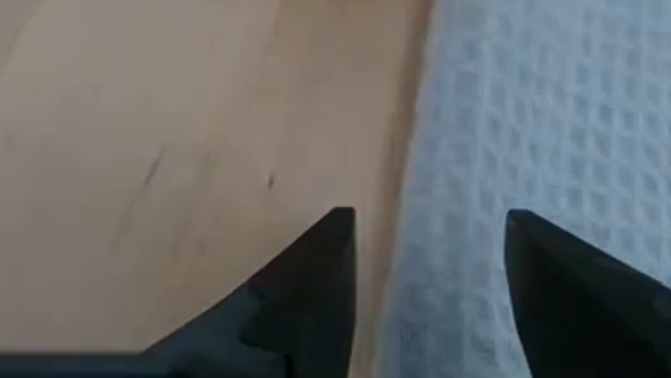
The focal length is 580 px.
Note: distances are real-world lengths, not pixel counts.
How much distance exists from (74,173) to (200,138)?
0.99 inches

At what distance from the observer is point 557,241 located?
0.290ft

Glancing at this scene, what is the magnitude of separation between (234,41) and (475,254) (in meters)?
0.070

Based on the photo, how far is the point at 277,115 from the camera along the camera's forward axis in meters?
0.126

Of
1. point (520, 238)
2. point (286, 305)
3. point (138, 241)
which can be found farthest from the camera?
point (138, 241)

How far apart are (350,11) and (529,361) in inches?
3.28

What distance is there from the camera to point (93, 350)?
113 millimetres

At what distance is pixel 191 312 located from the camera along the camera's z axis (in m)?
0.118

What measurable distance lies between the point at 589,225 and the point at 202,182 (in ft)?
0.282

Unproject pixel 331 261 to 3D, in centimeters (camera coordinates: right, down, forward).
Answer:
(-0.1, 1.1, 8.8)

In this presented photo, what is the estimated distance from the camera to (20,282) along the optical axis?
112mm

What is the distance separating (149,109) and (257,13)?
0.104 feet

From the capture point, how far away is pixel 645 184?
0.133m

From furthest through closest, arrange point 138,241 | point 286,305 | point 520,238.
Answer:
point 138,241, point 520,238, point 286,305

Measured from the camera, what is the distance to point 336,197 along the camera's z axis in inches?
4.96

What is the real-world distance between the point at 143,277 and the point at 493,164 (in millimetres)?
77

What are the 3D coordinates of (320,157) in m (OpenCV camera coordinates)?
(-0.003, -0.007, 0.127)

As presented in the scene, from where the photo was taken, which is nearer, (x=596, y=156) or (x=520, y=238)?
(x=520, y=238)

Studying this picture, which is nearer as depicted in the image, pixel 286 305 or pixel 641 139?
pixel 286 305

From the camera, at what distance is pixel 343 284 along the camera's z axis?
0.335 ft

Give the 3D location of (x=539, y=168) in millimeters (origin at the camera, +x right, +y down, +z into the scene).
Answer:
(47, -5, 130)

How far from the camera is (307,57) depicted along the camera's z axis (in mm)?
129

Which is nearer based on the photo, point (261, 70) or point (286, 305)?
point (286, 305)
